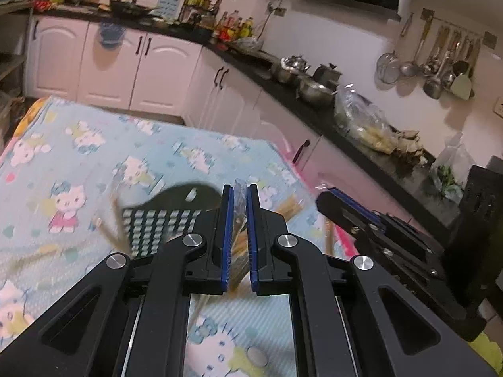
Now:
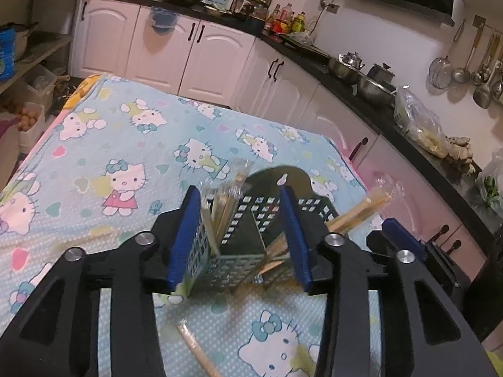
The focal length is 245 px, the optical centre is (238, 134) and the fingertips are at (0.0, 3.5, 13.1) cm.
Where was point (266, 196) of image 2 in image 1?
[181, 209]
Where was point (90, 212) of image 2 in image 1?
[39, 231]
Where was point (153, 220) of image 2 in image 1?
[93, 235]
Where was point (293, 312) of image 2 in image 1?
[227, 316]
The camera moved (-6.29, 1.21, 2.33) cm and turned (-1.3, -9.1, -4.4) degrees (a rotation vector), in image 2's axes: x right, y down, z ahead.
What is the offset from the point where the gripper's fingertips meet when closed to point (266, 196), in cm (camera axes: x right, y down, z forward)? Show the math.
Same point in image 1: (181, 209)
Lens distortion: too large to triangulate
Estimated depth ≈ 26.9 cm
Right of the camera ≈ 3.2 cm
Down from the camera ≈ 7.0 cm
From the fingertips = (right, down, depth) − fingertips = (3.2, 7.0, 26.9) − (0.0, 3.5, 13.1) = (3.2, 3.5, 13.8) cm
Would closing now pinch that exact spot? no
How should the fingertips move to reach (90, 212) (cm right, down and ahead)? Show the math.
Same point in image 1: (39, 231)
Lens distortion: too large to triangulate
Estimated depth ≈ 27.8 cm
Right of the camera ≈ -20.2 cm
Down from the camera ≈ 10.6 cm
From the fingertips = (right, down, depth) − fingertips = (-20.2, 10.6, 27.8) − (0.0, 3.5, 13.1) = (-20.2, 7.1, 14.7) cm
Would closing now pinch that exact spot? no
